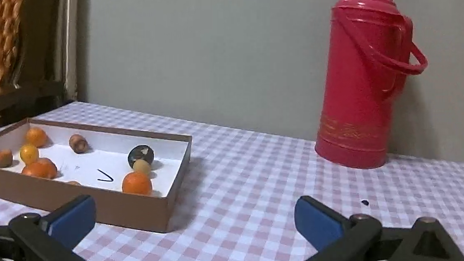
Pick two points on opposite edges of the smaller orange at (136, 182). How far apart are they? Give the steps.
Actual size ~ 3.7 cm
Edges: (122, 181), (152, 184)
Size in the image = sqrt((152 - 122)**2 + (184 - 181)**2) = 30 px
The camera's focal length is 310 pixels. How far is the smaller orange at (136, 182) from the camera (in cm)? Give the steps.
Depth = focal length * actual size / size in the image = 310 * 3.7 / 30 = 38.2 cm
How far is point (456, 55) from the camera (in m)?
0.50
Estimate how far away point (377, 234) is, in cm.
7.6
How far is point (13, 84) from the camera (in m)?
0.75
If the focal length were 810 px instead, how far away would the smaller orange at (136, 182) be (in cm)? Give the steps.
Depth = focal length * actual size / size in the image = 810 * 3.7 / 30 = 99.9 cm
